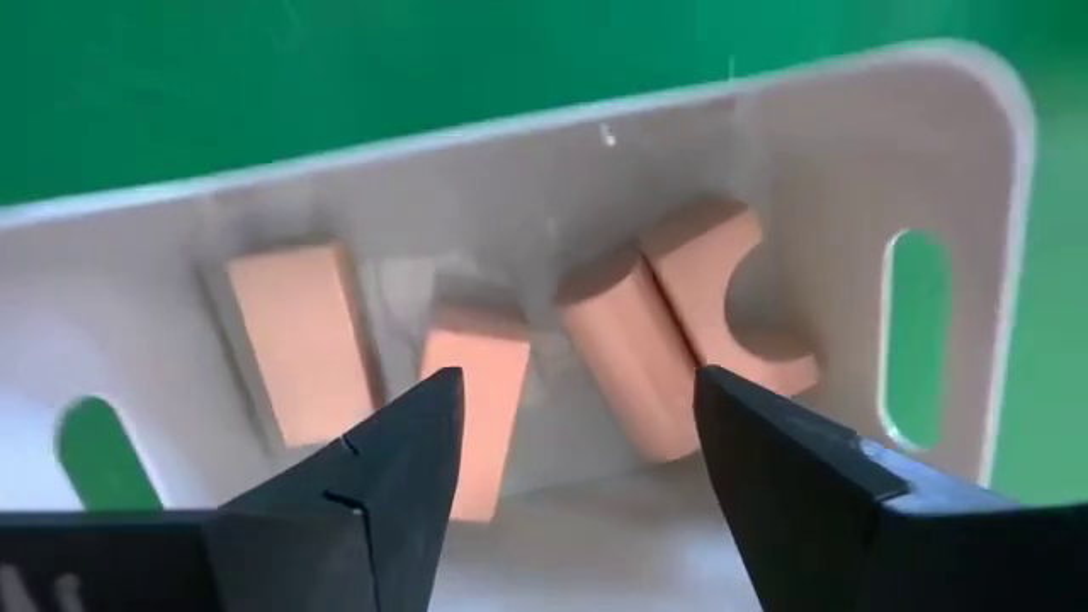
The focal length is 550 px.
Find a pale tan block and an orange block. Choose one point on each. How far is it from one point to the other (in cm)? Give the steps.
Pale tan block: pixel (617, 320), depth ≈ 16.3 cm
Orange block: pixel (293, 286), depth ≈ 16.0 cm
Gap in the image plane ≈ 9.5 cm
Depth gap = 16.3 - 16.0 = 0.3 cm
Distance = sqrt(gap in the image plane^2 + depth gap^2) = sqrt(9.5^2 + 0.3^2) = 9.5 cm
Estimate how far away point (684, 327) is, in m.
0.163
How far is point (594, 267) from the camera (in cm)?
17.7
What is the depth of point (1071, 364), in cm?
22.5
